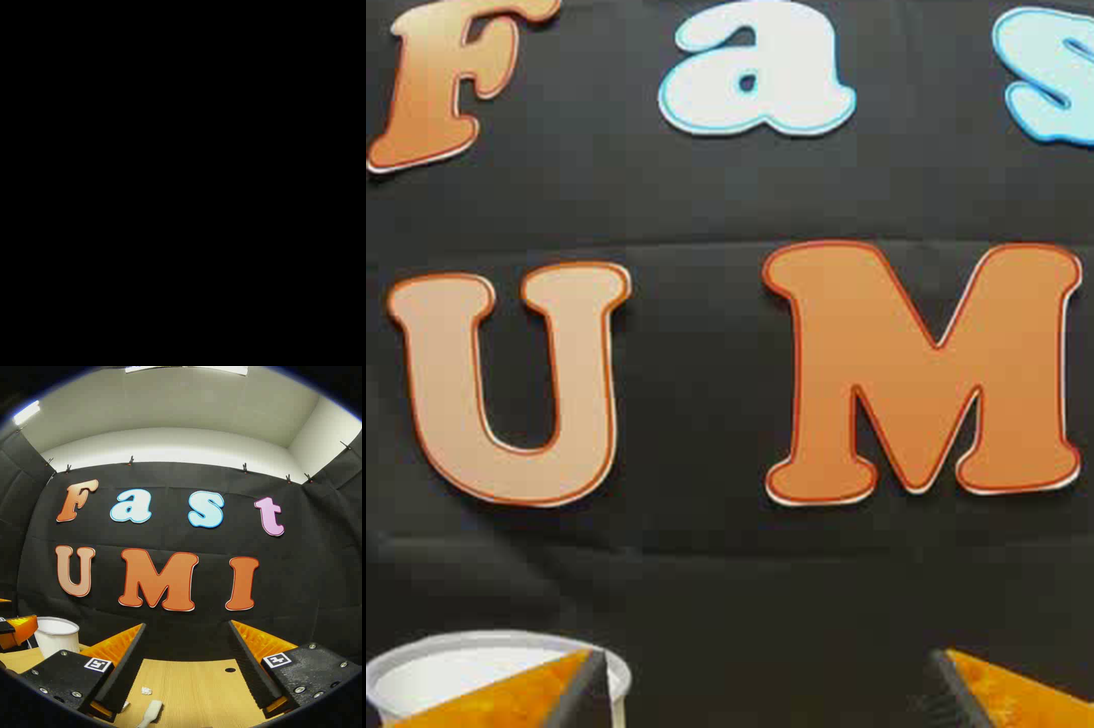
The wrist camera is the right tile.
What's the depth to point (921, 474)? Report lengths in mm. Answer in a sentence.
Point (921, 474) lies at roughly 625 millimetres from the camera.

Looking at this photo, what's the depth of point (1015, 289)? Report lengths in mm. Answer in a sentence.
In camera coordinates, point (1015, 289) has a depth of 635 millimetres.

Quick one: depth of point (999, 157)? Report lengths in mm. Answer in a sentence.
In this image, the depth of point (999, 157) is roughly 661 millimetres.

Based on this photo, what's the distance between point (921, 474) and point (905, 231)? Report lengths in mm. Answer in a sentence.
In the real scene, point (921, 474) and point (905, 231) are separated by 284 millimetres, point to point.

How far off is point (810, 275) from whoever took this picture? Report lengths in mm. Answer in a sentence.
The distance from the camera to point (810, 275) is 641 millimetres.

